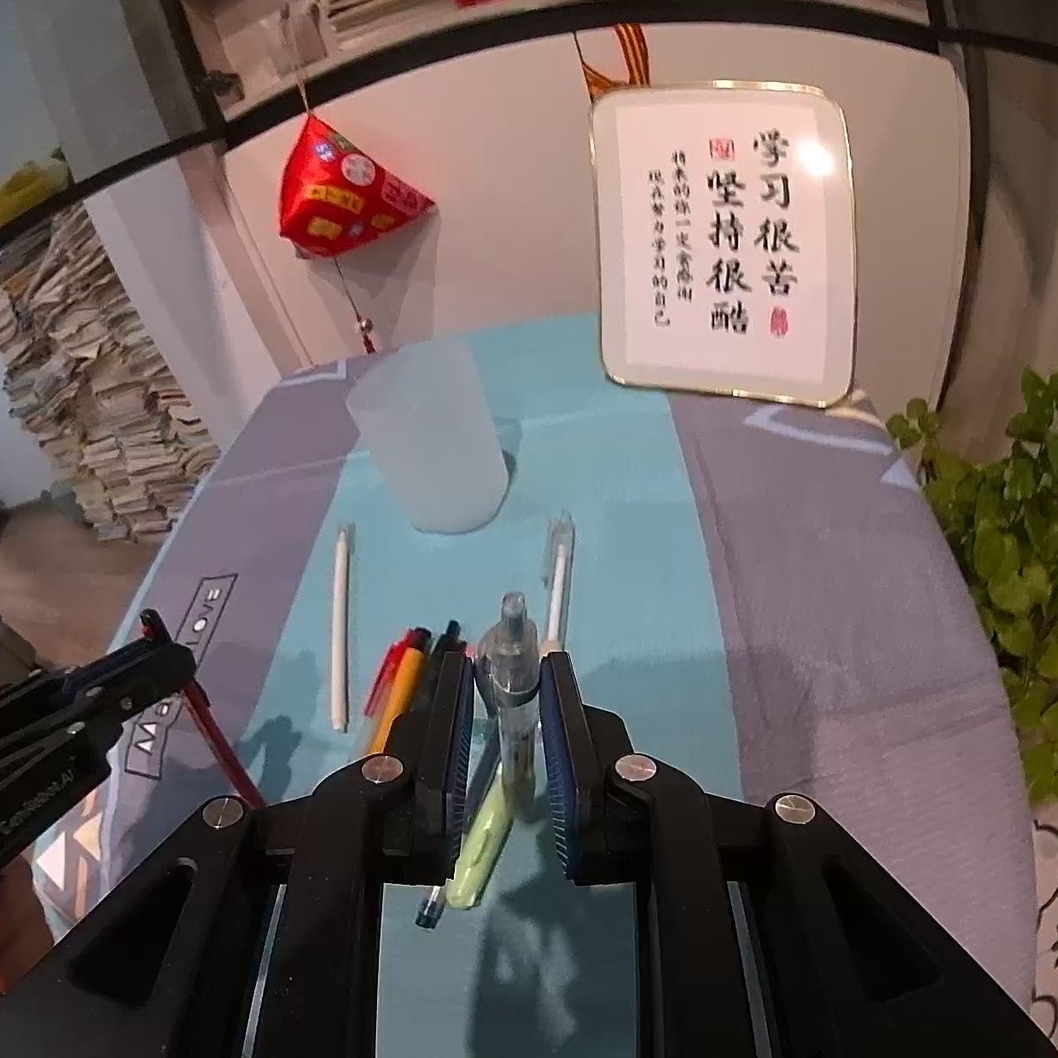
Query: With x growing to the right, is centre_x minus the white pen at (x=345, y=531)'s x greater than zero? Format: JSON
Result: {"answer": "yes"}
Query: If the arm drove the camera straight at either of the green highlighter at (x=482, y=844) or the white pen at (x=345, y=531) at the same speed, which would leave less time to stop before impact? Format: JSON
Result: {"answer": "the green highlighter"}
